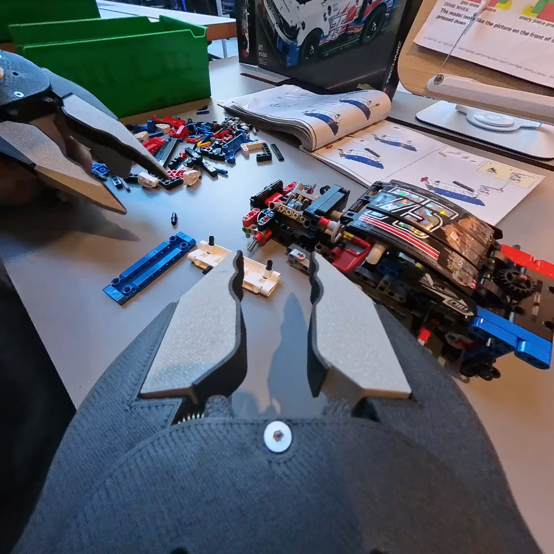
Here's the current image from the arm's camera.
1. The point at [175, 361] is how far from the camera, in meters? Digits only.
0.070
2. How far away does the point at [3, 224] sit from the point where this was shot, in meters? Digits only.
0.256
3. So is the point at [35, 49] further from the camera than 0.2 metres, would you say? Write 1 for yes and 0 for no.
1
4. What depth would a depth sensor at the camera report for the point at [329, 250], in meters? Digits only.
0.214
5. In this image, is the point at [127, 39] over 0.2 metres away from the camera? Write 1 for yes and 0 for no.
1
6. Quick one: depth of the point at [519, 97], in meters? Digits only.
0.298
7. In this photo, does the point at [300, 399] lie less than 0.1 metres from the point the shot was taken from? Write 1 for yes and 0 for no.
0
